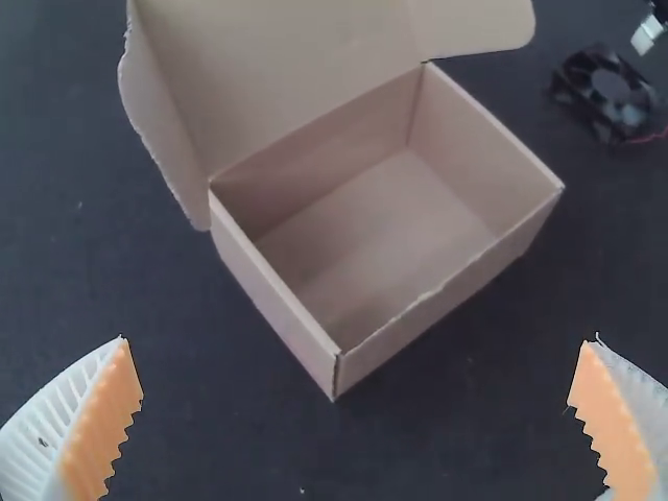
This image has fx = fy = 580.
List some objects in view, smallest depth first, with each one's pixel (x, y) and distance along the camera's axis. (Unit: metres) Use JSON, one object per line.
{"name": "open cardboard box", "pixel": [357, 194], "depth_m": 0.411}
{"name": "black cooling fan", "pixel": [597, 85], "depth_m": 0.457}
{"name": "white plastic connector", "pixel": [651, 28], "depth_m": 0.562}

